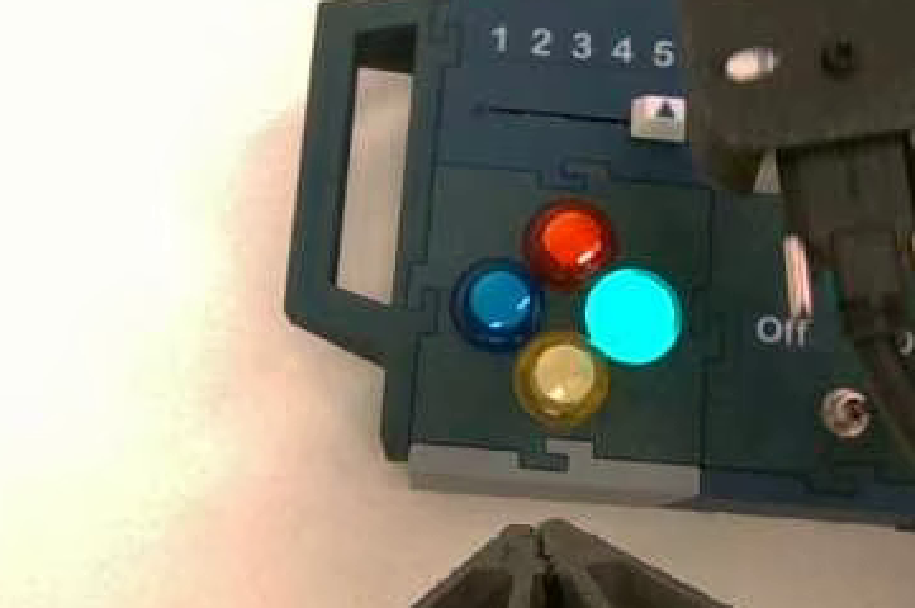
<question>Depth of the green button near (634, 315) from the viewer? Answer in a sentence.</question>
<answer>I'd estimate 37.9 centimetres.</answer>
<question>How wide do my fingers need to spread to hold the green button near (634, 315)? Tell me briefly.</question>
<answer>3.5 centimetres or so.</answer>
